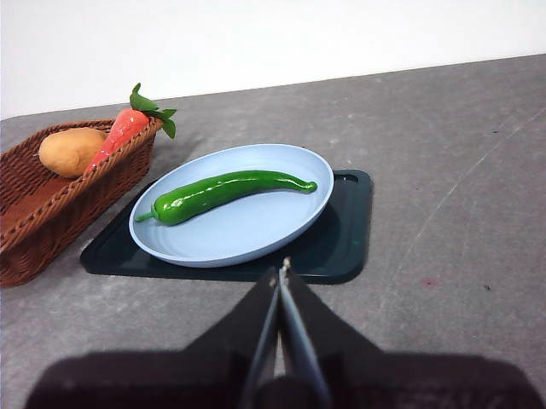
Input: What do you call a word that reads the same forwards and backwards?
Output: It is called a palindrome, like the word "level".
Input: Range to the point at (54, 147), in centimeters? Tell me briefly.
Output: The point at (54, 147) sits about 46.9 cm away.
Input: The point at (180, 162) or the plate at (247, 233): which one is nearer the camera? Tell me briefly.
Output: Pretty sure it's the plate at (247, 233).
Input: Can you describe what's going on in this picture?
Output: A green chili pepper lies on a pale blue plate, which sits on a dark tray on a grey table. To the left, a brown woven basket holds a tan, rounded item and a reddish-orange one with green leaves. The tips of a dark gripper reach in from the bottom.
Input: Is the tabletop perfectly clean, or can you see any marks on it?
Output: It has some marks, including a faint pale line and a small reddish spot on the right side.
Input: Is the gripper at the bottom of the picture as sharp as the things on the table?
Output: No, the near part of the gripper looks blurry, while the things on the table are fairly clear.
